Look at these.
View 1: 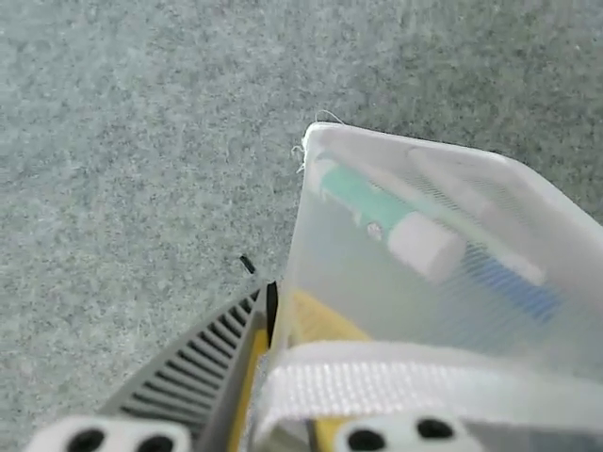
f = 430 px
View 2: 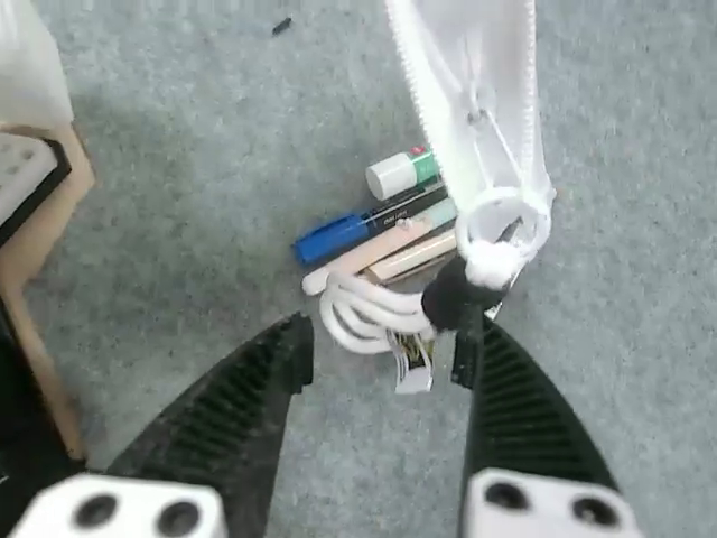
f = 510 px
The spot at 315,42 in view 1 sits 25.2 cm from the camera.
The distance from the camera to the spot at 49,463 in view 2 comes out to 23.3 cm.
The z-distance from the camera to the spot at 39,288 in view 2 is 24.2 cm.
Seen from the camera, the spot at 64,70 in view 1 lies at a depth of 25.5 cm.
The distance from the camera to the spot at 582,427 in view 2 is 8.9 cm.
